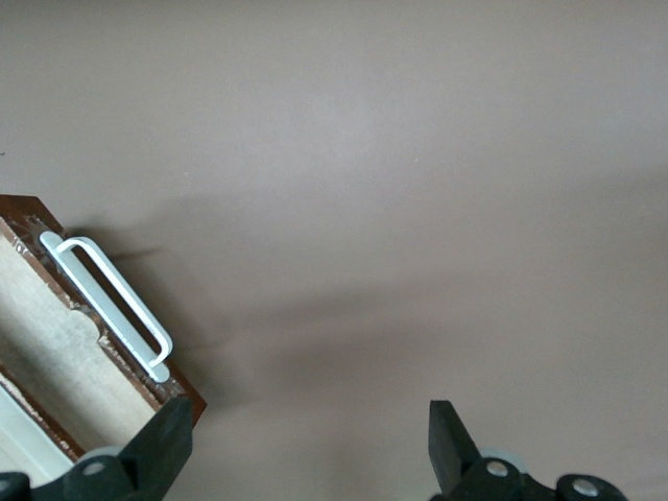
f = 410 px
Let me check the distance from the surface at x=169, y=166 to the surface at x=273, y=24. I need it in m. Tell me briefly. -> My estimate is 0.252 meters.
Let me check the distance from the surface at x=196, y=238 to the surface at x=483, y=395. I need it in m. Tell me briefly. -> My estimate is 0.532 meters.
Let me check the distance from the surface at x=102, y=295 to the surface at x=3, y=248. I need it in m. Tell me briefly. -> My estimate is 0.108 meters.
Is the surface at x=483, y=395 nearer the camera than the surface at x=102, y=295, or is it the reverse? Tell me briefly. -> Looks like the surface at x=102, y=295.
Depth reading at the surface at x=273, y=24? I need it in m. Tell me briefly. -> Roughly 0.565 meters from the viewpoint.
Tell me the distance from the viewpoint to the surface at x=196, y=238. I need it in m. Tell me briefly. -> It's 0.618 meters away.
